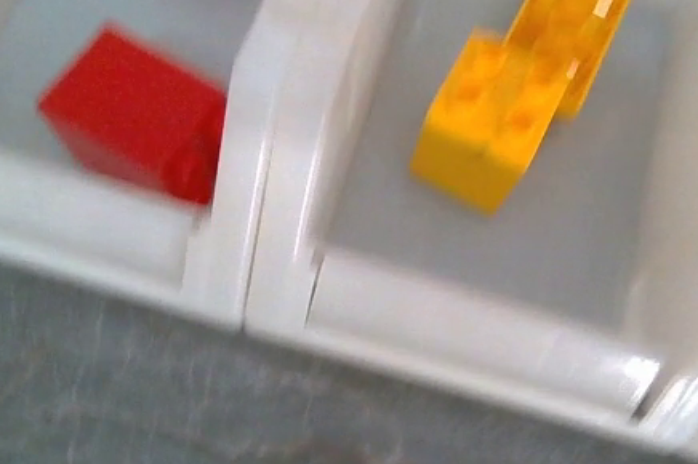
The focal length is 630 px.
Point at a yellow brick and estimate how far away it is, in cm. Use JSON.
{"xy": [573, 8], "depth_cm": 20.6}
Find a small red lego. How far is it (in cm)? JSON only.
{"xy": [140, 120], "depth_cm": 16.7}
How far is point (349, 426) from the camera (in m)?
0.19
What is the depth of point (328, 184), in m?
0.16
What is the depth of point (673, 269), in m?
0.18
